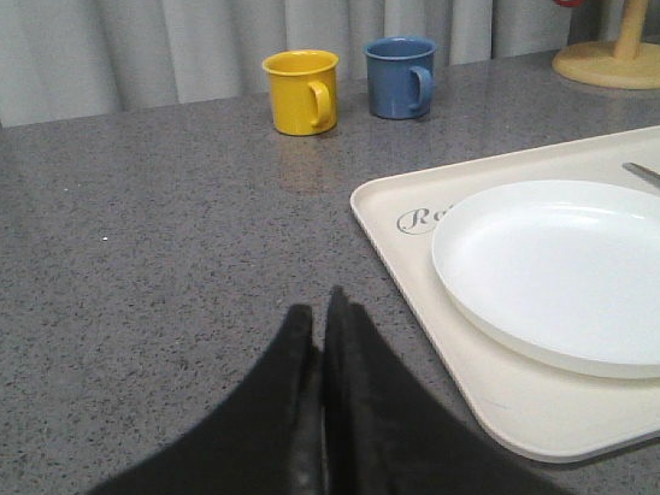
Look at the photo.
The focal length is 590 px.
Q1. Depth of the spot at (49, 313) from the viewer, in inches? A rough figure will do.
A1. About 15in

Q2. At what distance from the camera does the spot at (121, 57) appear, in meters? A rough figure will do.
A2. About 0.67m

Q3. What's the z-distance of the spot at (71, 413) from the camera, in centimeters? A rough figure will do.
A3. About 31cm

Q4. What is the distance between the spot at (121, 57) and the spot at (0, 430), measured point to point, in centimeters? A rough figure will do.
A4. About 49cm

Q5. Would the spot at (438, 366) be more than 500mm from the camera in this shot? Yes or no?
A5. No

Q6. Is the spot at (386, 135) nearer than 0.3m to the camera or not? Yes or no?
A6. No

